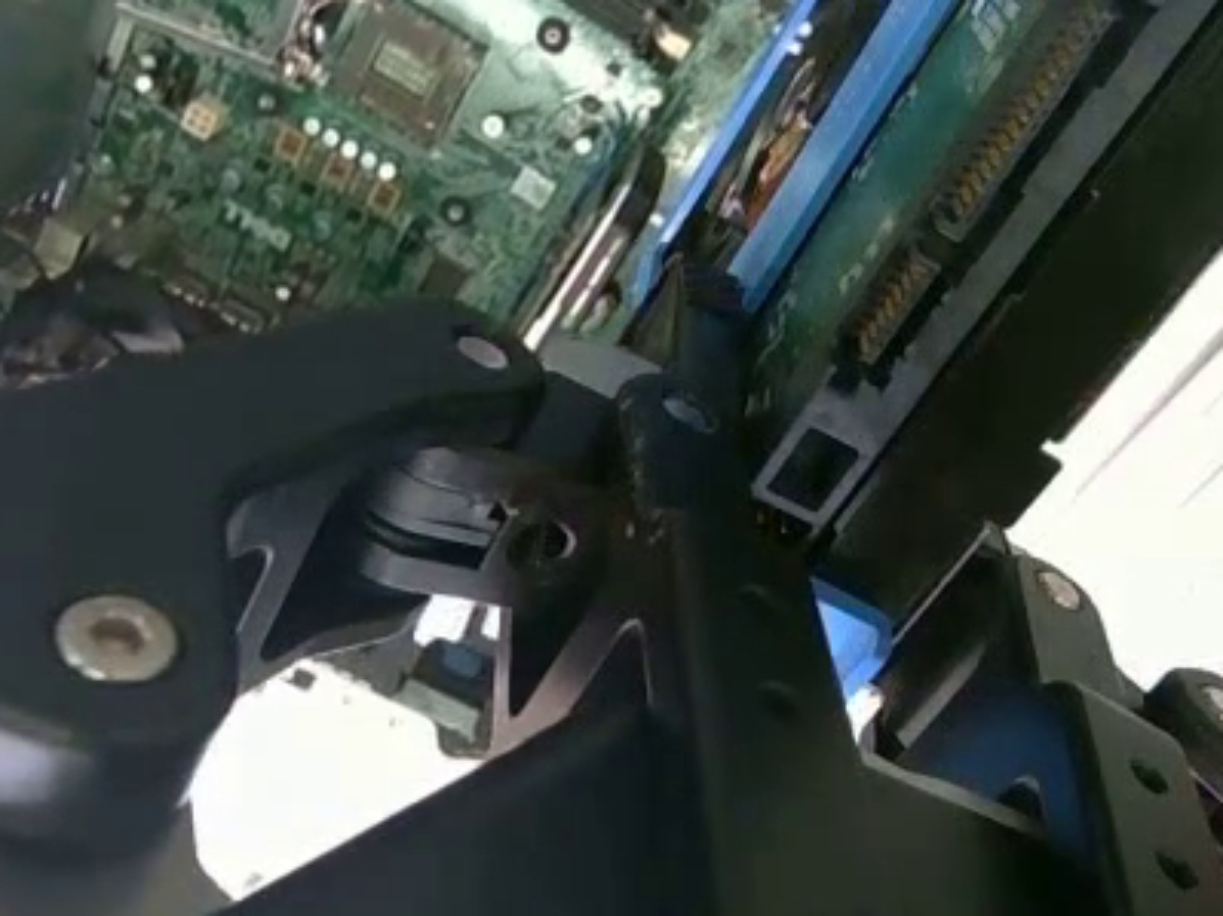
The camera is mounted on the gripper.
The small square chip located at [409, 68] measures 4.1 centimetres across.
The range from the camera to the small square chip located at [409, 68] is 41.7 centimetres.
